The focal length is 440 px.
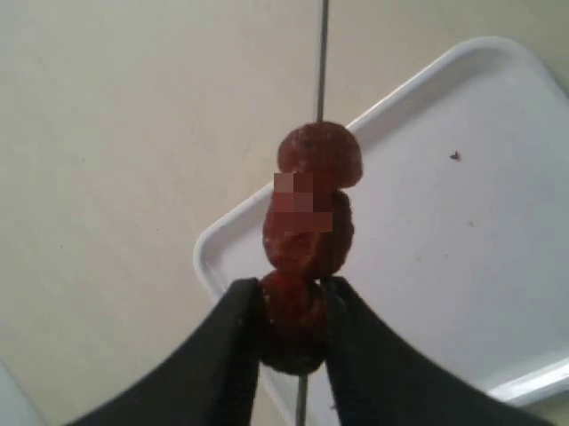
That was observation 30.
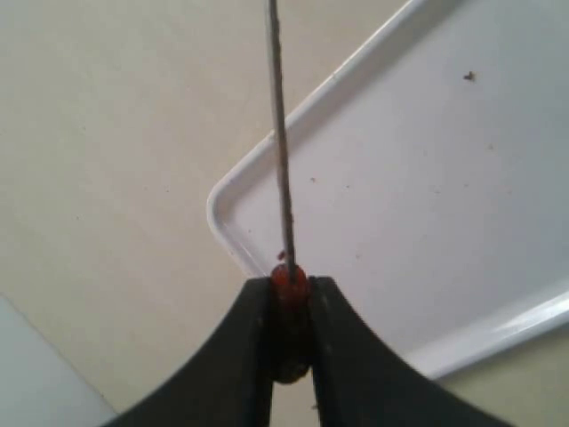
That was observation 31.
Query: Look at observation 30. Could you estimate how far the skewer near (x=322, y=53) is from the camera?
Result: 0.281 m
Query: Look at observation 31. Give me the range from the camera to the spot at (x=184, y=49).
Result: 0.305 m
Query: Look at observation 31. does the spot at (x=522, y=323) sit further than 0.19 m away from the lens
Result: yes
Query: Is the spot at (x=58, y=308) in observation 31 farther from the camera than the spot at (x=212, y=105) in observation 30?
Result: yes
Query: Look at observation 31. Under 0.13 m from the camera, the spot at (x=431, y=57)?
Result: no
